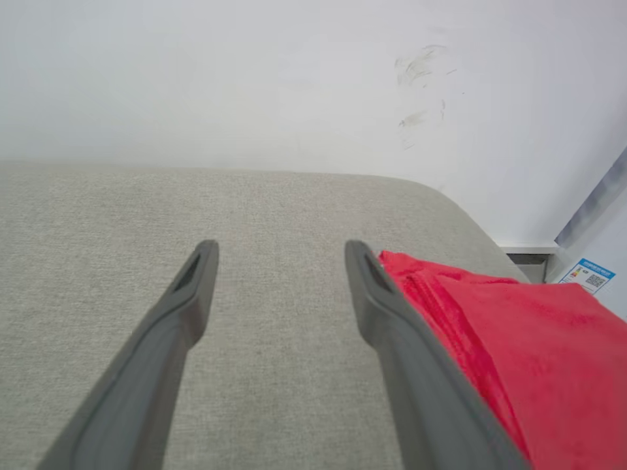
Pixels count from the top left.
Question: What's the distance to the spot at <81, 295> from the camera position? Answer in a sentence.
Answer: That's 0.200 m.

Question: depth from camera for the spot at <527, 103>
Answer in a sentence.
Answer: That's 0.605 m.

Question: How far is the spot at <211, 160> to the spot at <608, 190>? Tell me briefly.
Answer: Straight line: 0.837 m.

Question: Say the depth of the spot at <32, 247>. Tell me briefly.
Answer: About 0.223 m.

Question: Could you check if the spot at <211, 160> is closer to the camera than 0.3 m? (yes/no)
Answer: No.

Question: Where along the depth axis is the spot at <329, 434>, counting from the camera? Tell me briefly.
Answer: Approximately 0.175 m.

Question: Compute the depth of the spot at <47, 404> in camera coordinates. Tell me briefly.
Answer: Roughly 0.149 m.

